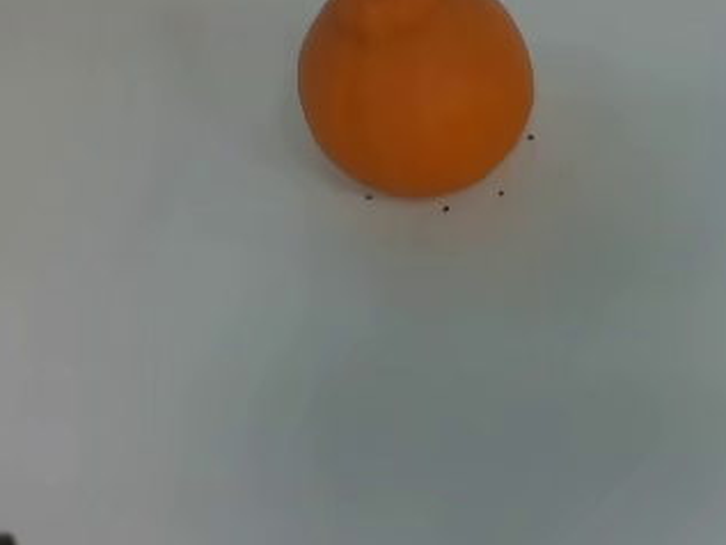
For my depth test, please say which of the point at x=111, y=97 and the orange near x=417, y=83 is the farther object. The point at x=111, y=97.
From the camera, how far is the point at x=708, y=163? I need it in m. 0.503 meters.
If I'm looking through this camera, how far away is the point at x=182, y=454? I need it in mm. 451 millimeters.
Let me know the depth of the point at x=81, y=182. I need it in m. 0.542 meters.
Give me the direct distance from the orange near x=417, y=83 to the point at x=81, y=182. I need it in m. 0.156 meters.
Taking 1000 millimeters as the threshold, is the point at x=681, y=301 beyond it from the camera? No.
